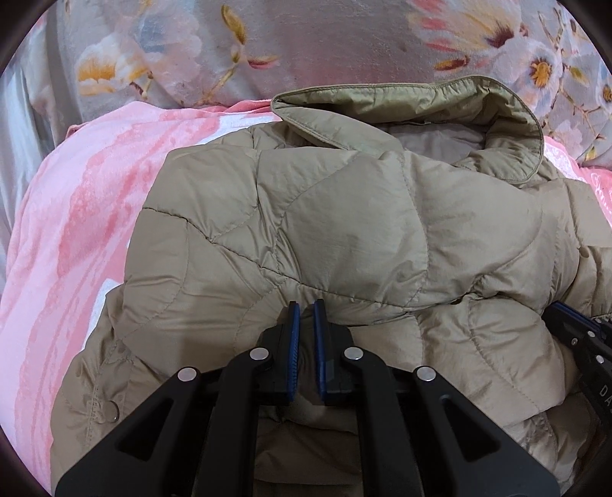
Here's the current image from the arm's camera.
Where along the depth axis is the tan quilted jacket at (344, 237), counting from the camera (centimeters)? Say it as you would aloud. eleven centimetres
From the camera's point of view, is the spot at pixel (294, 64) more than 10 centimetres away? Reply YES or NO. YES
How far away does the spot at pixel (484, 319) sit from the point where this was shot (centimeters)? Say it as you would aloud. eight centimetres
Is the spot at pixel (200, 85) out past 20 centimetres from the camera? Reply YES or NO. YES
